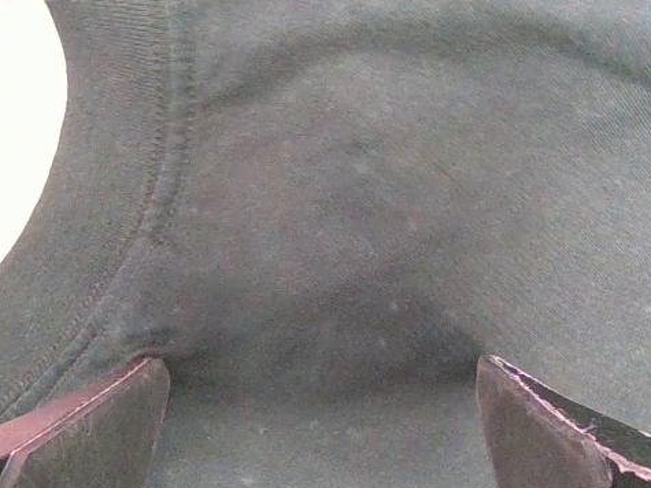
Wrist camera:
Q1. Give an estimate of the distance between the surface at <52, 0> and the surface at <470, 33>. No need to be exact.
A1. approx. 98 millimetres

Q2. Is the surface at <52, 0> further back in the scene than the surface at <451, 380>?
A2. nope

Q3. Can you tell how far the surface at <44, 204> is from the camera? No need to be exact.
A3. approx. 138 millimetres

